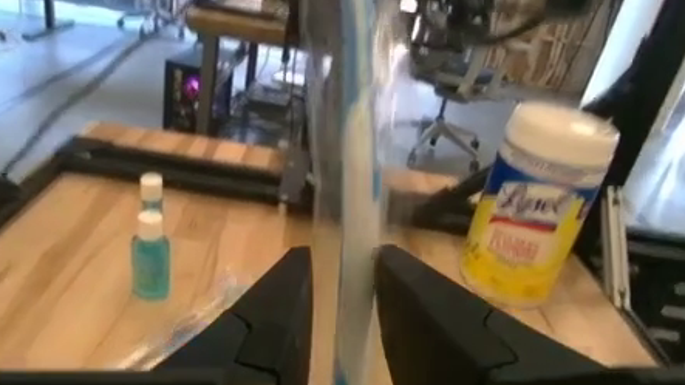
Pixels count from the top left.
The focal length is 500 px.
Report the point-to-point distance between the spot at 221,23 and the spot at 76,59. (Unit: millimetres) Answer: approximately 2504mm
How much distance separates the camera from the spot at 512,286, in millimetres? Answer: approximately 576mm
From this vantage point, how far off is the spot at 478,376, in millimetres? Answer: approximately 61mm
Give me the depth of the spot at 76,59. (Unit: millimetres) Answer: approximately 3680mm
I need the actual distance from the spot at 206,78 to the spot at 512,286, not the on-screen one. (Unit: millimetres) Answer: approximately 1648mm
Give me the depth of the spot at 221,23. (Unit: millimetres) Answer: approximately 1812mm
